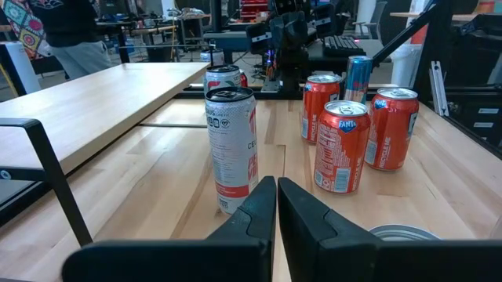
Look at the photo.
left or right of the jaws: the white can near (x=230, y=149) The lateral correction needed for the white can near (x=230, y=149) is to the left.
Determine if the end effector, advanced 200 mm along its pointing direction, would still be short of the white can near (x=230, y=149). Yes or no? No.
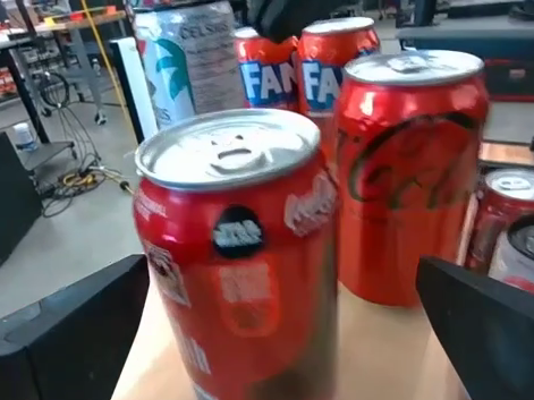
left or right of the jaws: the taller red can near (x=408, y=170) The lateral correction needed for the taller red can near (x=408, y=170) is to the right.
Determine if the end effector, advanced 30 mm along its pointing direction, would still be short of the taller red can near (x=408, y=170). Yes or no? Yes.
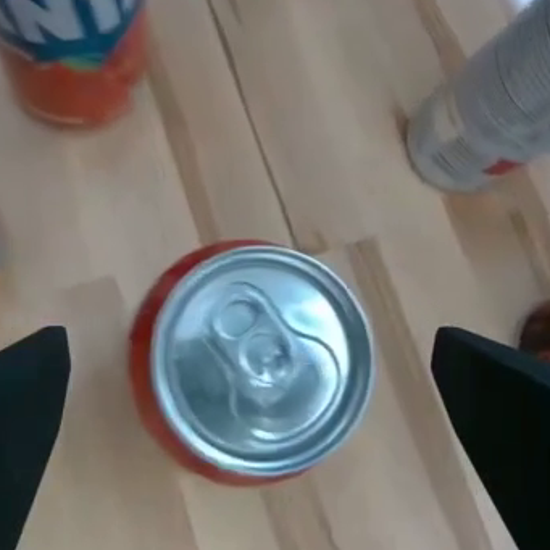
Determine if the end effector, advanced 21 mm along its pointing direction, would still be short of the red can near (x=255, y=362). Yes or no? No.
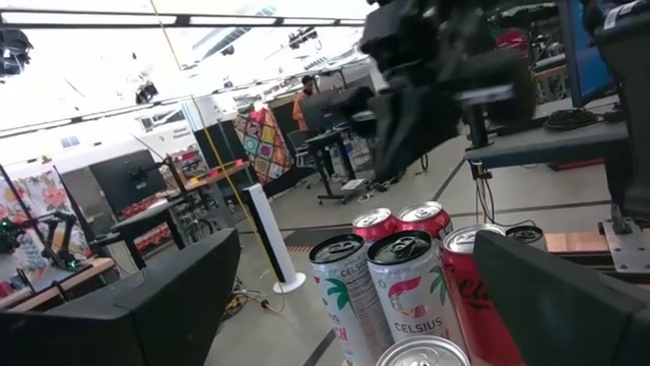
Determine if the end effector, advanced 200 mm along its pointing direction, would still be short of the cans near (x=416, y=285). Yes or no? No.
